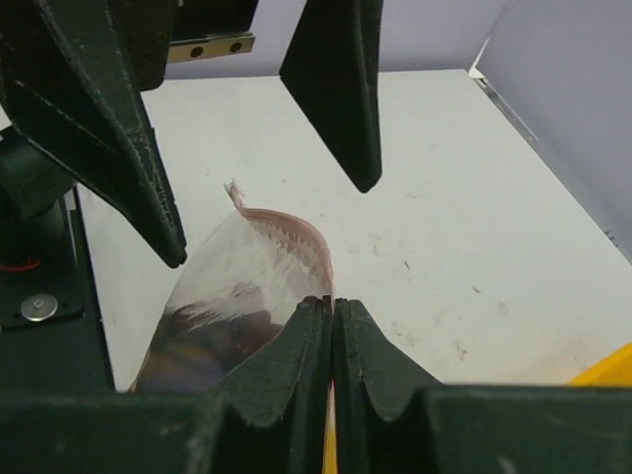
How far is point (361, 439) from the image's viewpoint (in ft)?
0.239

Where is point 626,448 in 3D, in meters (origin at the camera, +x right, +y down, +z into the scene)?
(0.019, 0.013, 0.030)

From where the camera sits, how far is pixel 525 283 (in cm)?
64.0

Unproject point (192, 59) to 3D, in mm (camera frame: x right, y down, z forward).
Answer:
(-52, -75, 216)

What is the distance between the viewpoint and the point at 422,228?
66.1 centimetres

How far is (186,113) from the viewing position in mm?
706

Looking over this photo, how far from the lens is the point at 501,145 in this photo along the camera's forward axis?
0.828 meters

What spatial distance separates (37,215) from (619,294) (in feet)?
2.309

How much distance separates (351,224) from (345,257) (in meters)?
0.056

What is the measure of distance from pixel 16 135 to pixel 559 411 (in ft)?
1.543

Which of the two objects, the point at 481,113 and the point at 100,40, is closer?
the point at 100,40

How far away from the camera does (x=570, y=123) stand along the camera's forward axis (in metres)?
0.814

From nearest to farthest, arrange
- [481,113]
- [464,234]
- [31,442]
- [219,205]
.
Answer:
[31,442], [219,205], [464,234], [481,113]

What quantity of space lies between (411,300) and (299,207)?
0.182 metres

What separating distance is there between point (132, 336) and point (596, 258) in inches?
24.54

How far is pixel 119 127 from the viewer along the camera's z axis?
14.7 centimetres

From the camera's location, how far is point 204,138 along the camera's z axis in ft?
2.240

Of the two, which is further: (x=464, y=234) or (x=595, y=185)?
(x=595, y=185)

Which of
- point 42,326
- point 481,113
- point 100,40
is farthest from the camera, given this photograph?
point 481,113

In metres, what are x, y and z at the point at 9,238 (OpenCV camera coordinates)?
(-0.283, 0.001, 0.476)

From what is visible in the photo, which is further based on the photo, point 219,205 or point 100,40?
point 219,205

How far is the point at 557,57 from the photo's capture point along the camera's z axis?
0.814 metres

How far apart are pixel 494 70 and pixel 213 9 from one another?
86.2cm
